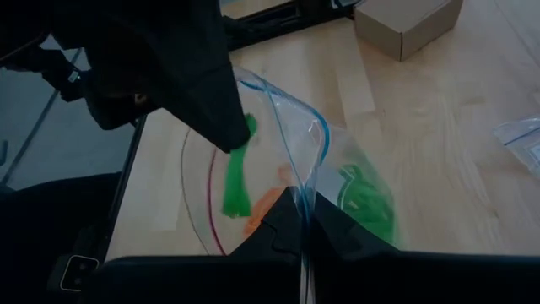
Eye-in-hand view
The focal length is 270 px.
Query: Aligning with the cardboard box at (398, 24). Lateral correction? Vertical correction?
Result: Right 16.6 centimetres, up 9.2 centimetres
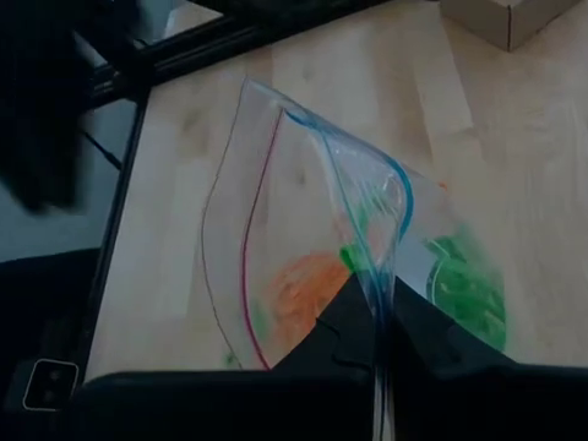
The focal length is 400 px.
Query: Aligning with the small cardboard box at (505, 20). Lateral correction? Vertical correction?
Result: Right 15.2 centimetres, up 10.4 centimetres
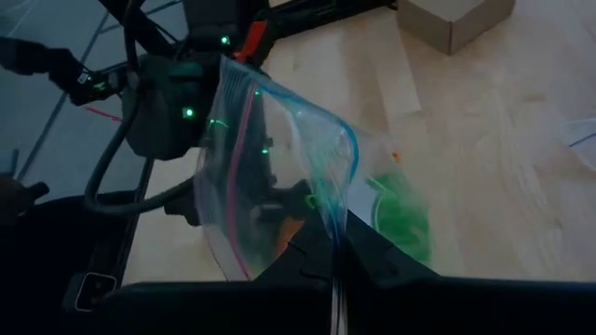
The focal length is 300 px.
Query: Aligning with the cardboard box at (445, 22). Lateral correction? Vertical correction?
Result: Right 16.7 centimetres, up 9.5 centimetres
